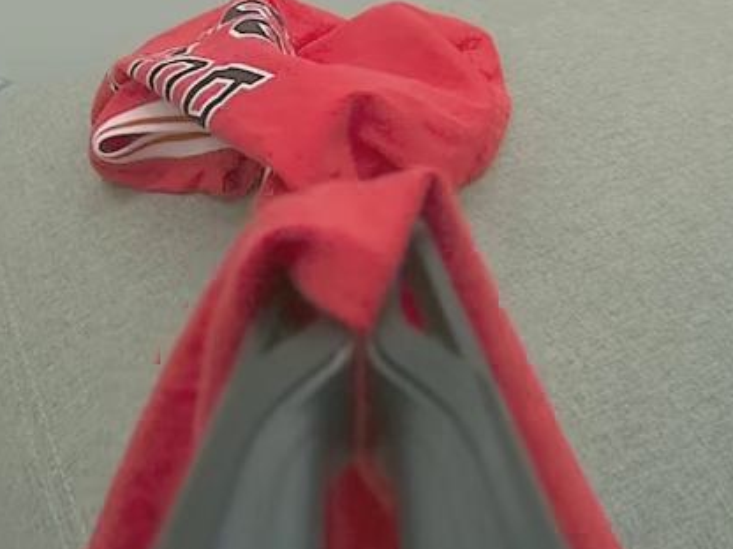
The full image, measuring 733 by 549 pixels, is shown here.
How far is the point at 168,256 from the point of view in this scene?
0.384m

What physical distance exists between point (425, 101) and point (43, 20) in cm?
57.1

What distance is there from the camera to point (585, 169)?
0.424m

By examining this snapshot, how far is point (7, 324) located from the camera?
38.6 cm

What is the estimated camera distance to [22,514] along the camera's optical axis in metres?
0.328

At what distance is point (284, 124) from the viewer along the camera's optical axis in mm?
318

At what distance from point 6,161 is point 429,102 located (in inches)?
10.18

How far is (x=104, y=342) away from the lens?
13.92 inches

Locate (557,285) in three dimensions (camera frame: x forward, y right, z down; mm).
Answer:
(364, 78, 4)

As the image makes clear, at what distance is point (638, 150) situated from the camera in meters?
0.440

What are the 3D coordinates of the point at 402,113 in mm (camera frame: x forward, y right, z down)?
(339, 14, -63)

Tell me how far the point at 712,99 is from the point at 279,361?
0.462 metres

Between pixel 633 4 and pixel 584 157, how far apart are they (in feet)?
0.735

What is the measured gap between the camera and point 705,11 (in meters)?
0.584

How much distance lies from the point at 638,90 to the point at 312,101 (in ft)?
0.796

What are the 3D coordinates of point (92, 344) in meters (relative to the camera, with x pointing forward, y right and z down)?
(0.356, -0.113, 0.029)

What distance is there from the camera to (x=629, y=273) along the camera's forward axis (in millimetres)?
371
